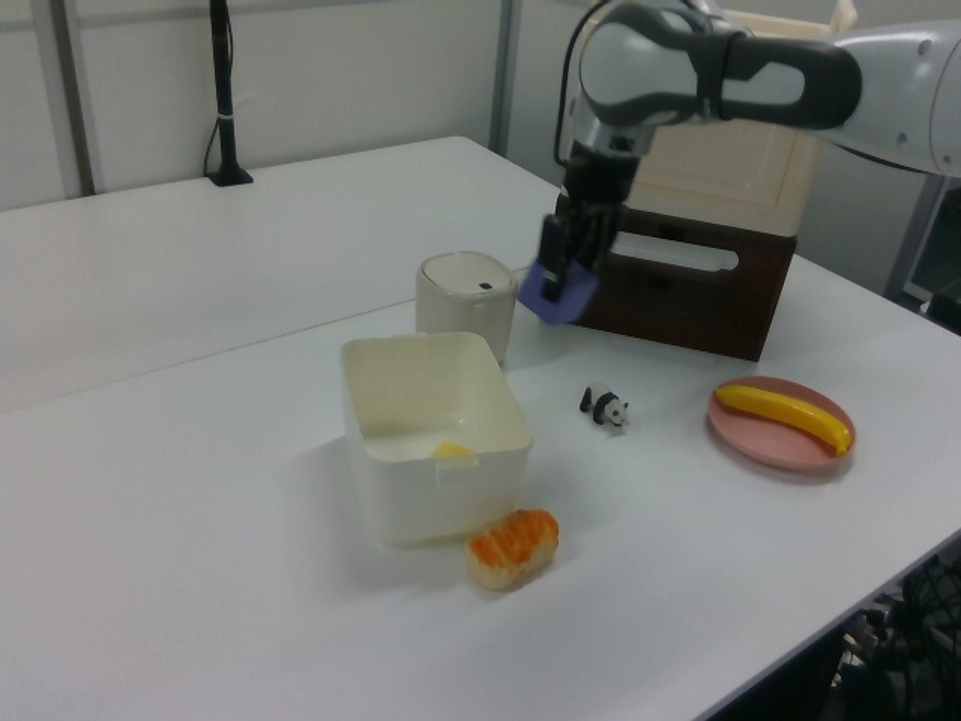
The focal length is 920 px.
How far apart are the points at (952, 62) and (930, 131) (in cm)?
4.6
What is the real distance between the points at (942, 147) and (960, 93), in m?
0.039
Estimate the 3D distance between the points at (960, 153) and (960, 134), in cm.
1.5
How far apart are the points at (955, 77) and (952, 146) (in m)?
0.046
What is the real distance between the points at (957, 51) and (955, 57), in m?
0.005
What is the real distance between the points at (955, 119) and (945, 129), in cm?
1.0
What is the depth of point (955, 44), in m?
0.627
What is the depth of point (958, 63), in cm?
61.9
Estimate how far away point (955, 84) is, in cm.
61.8
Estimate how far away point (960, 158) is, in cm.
63.6
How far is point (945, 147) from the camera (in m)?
0.638
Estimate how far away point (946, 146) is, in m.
0.636
